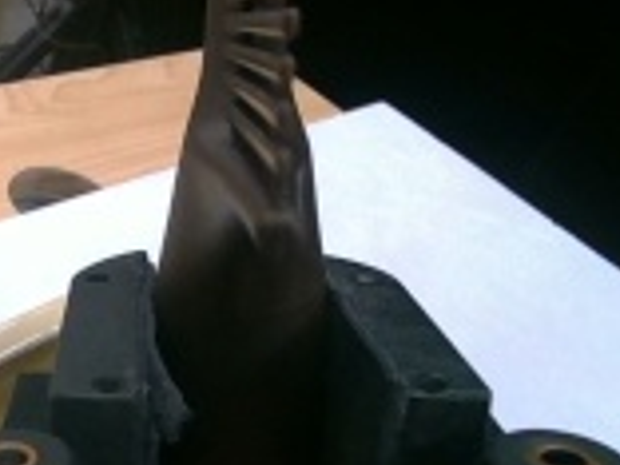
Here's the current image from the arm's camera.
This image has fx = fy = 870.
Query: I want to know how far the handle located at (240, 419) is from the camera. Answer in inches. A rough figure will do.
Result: 4 in
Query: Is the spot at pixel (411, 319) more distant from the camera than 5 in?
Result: no
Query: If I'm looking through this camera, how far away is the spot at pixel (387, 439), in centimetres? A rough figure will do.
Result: 8 cm
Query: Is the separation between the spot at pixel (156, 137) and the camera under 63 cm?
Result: yes
